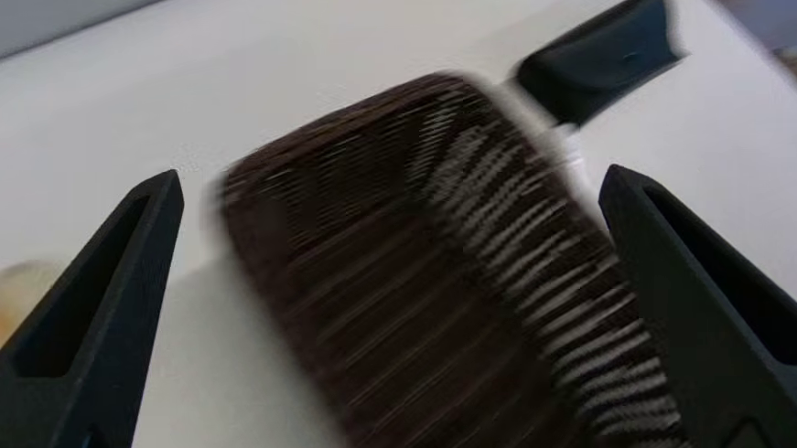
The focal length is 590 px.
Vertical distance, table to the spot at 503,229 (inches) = 2.0
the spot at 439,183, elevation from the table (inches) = 1.3
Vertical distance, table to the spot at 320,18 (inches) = 0.0
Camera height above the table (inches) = 15.3
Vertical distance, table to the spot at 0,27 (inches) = 1.2
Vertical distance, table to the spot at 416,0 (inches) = 0.0
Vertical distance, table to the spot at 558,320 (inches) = 1.6
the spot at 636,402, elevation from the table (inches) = 1.9
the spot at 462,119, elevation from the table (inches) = 3.3
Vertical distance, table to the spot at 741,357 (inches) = 12.5
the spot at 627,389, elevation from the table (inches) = 2.0
